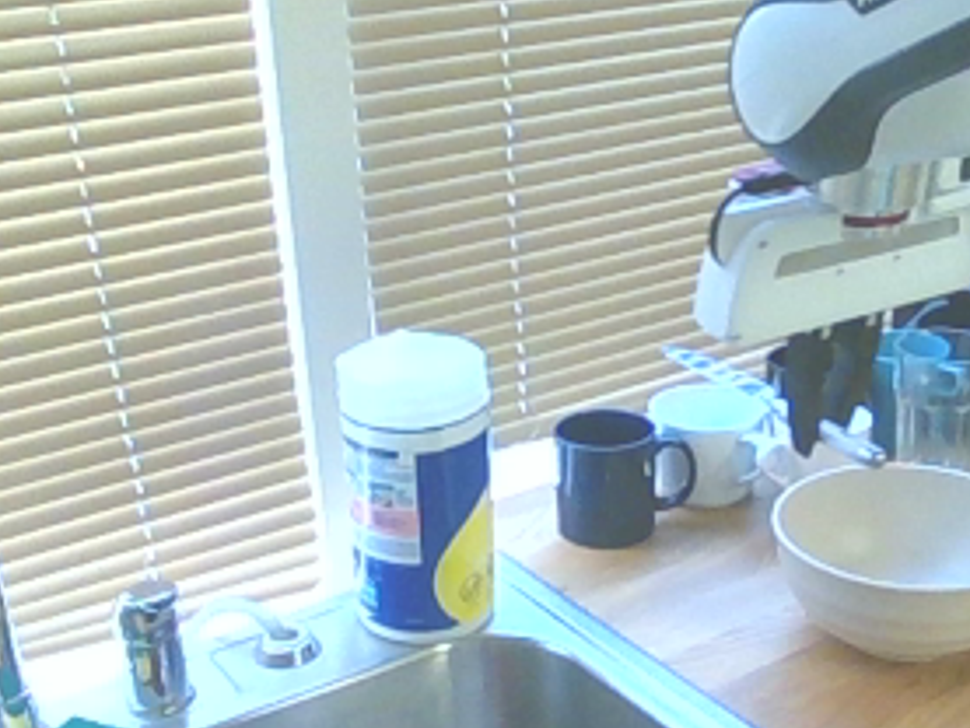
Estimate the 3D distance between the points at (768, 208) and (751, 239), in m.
0.026
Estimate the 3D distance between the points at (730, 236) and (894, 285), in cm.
12.8
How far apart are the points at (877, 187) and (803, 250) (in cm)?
5.3
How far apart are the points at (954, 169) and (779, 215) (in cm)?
10.8
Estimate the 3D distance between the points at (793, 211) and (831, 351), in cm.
11.1
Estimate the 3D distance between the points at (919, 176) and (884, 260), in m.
0.068
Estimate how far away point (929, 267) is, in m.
0.836
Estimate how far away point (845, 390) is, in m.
0.865
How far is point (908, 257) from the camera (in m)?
0.823
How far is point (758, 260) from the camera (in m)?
0.766
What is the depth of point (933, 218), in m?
0.821
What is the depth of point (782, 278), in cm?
78.2
